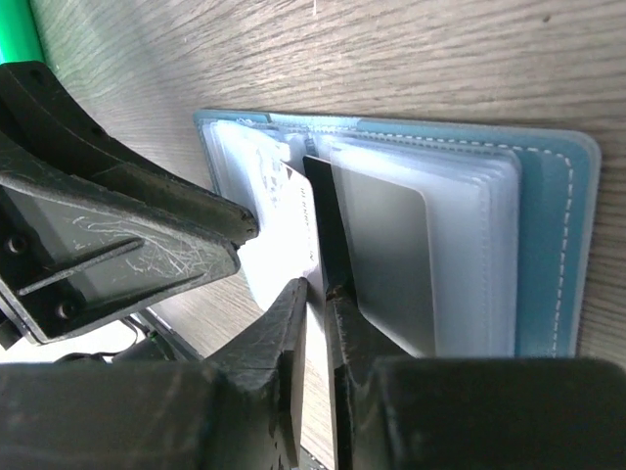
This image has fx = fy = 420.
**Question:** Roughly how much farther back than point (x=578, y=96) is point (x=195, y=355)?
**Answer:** ~38.1 cm

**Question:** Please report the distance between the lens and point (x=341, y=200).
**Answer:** ~12.2 cm

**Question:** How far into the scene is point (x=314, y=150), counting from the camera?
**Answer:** ~12.8 cm

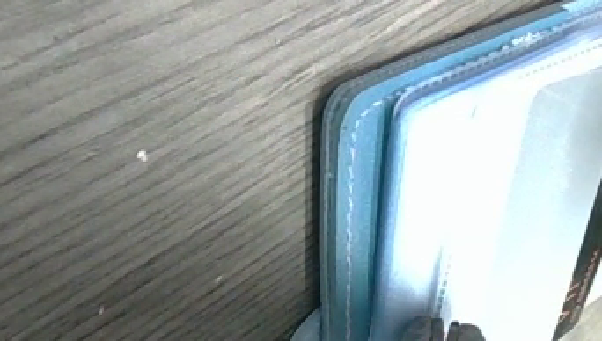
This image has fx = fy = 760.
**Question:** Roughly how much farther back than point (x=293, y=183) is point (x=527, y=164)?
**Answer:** ~2.7 cm

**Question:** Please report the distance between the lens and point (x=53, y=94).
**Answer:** ~8.2 cm

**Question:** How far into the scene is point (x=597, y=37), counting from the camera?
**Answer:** ~14.0 cm

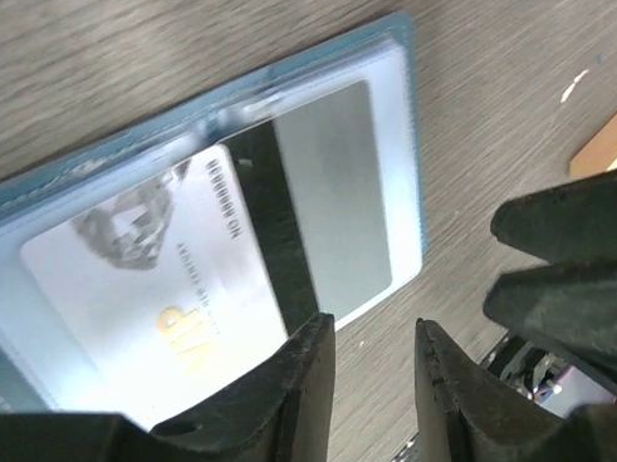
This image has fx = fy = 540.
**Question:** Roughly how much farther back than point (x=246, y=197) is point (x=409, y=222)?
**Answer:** ~5.1 cm

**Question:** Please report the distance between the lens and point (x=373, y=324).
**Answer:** ~24.2 cm

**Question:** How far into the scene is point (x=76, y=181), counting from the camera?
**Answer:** ~13.0 cm

